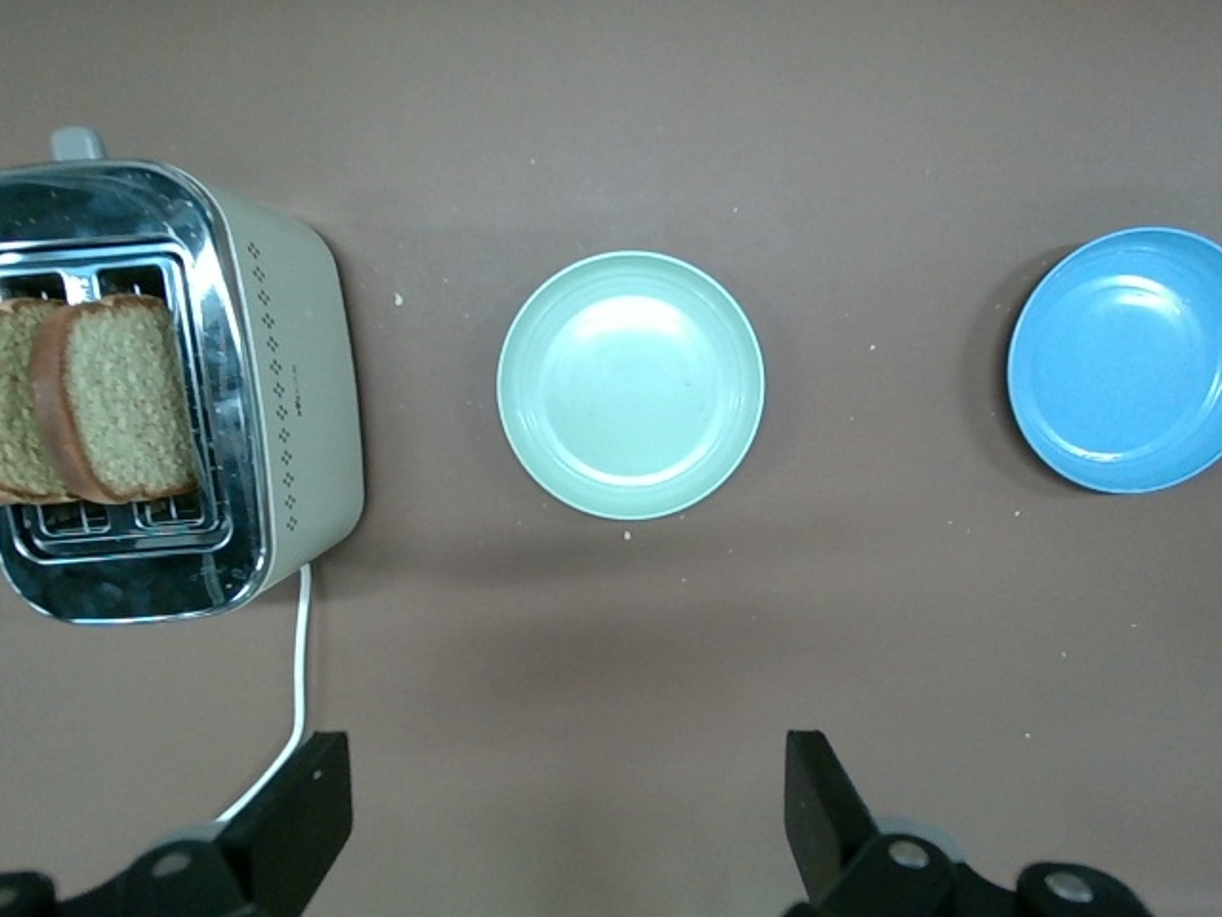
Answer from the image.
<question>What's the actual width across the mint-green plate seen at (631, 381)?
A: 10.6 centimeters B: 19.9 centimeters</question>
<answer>B</answer>
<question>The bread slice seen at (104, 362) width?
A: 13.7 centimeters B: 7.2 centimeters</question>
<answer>B</answer>
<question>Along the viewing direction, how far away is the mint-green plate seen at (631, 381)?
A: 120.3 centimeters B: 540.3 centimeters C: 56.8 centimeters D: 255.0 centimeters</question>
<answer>C</answer>
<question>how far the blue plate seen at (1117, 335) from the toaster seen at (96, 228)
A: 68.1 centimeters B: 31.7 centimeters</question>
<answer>A</answer>
